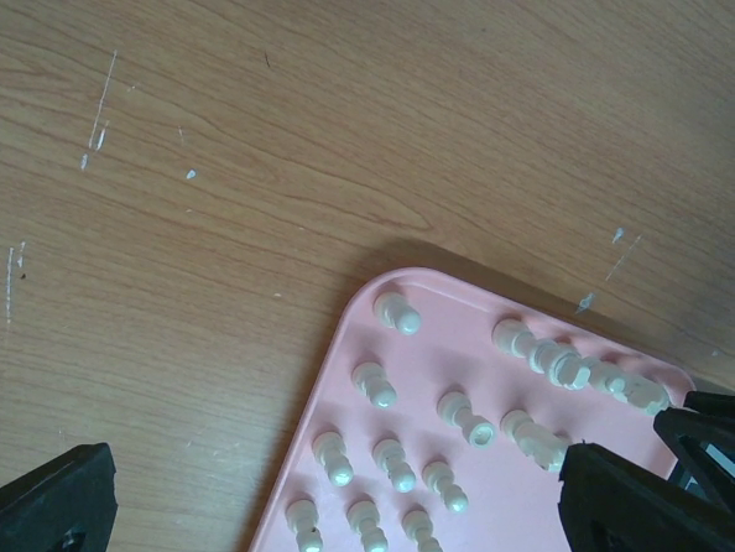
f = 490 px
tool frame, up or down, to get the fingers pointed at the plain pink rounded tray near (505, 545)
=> Shift down.
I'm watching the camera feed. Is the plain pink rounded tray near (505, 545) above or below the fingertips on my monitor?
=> The plain pink rounded tray near (505, 545) appears below the fingertips in the photo.
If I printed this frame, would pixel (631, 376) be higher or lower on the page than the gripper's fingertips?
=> In the frame, pixel (631, 376) appears higher than the gripper's fingertips.
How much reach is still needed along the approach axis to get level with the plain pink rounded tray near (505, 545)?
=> Close to 12.1cm.
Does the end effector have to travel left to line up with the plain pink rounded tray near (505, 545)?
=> No
